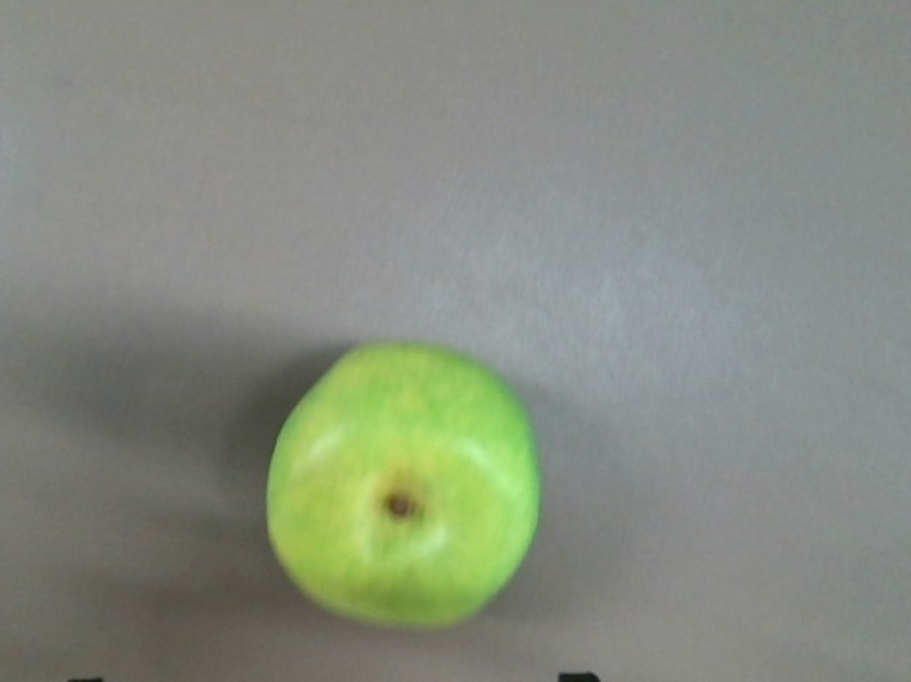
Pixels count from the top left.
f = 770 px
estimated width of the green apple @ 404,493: 0.073 meters
